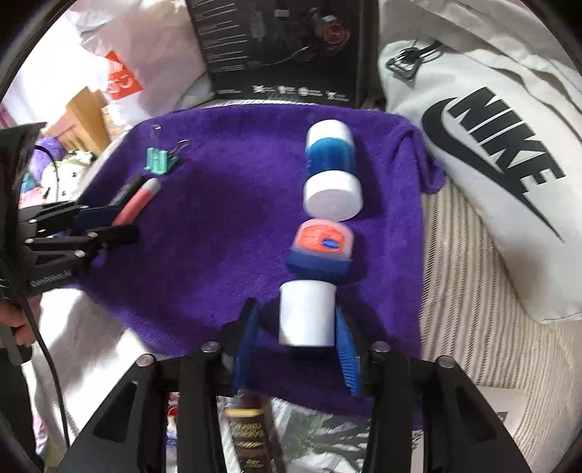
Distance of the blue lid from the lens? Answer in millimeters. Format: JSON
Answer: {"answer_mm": 122}
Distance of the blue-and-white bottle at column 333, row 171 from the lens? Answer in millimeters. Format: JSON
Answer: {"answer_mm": 127}
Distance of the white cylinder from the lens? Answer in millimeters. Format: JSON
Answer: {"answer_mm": 98}
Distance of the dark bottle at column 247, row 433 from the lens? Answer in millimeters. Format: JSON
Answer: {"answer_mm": 92}
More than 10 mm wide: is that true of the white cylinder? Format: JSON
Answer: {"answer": true}
